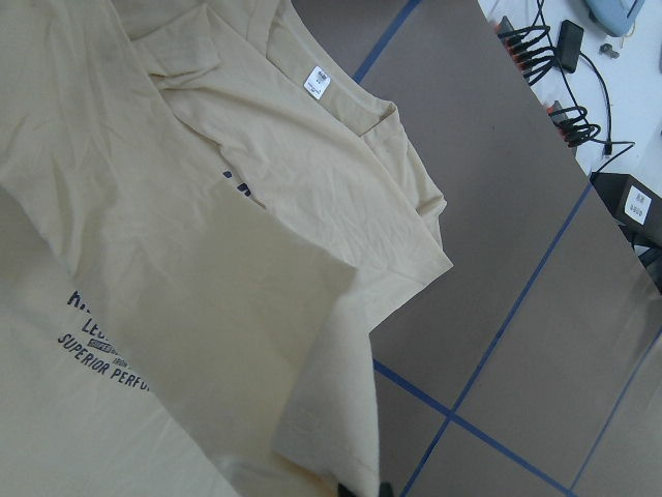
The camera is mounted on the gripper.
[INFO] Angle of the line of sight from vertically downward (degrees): 33
